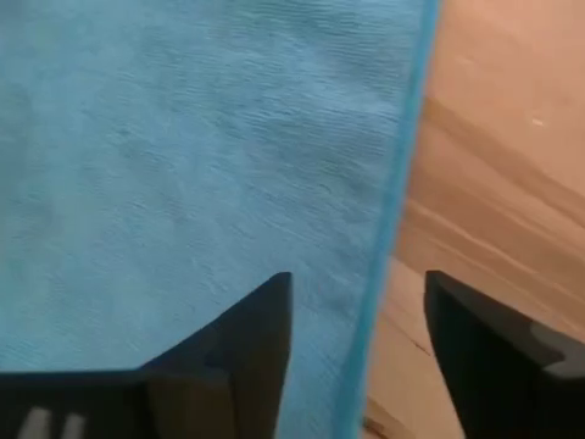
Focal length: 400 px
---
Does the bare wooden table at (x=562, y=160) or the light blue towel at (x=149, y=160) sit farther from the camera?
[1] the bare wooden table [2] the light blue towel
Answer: 2
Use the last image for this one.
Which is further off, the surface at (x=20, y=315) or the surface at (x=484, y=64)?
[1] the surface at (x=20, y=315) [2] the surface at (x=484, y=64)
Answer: 1
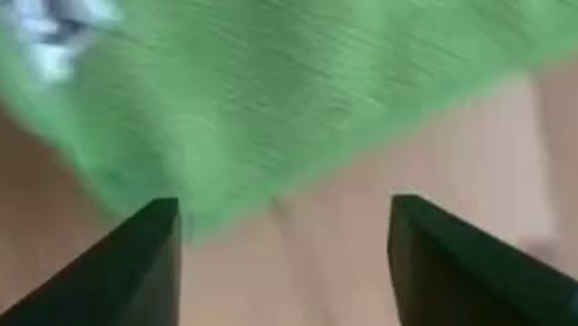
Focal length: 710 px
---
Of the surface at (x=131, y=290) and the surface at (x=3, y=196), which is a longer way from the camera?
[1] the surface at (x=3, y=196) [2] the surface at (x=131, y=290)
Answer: 1
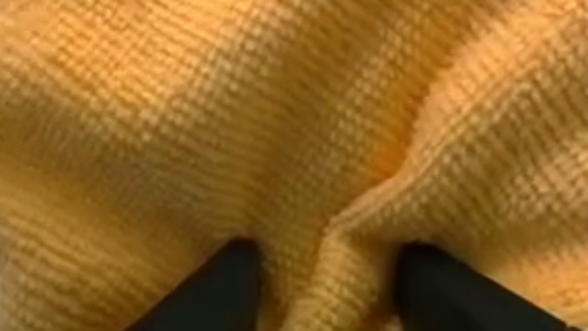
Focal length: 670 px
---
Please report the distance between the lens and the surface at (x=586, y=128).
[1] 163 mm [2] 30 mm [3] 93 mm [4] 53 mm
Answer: 3
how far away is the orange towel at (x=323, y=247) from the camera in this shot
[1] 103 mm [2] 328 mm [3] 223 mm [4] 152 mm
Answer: 1
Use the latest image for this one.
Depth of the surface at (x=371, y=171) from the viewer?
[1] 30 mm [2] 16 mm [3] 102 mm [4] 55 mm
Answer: 3
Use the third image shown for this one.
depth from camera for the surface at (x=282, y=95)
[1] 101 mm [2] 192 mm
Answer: 1
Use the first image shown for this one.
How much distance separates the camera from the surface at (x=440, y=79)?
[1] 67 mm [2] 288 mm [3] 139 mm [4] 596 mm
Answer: 3
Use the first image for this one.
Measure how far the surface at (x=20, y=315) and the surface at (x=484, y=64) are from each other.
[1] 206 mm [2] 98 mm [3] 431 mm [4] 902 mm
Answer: 1
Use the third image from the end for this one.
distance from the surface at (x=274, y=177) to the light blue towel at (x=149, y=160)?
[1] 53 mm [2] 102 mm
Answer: 1
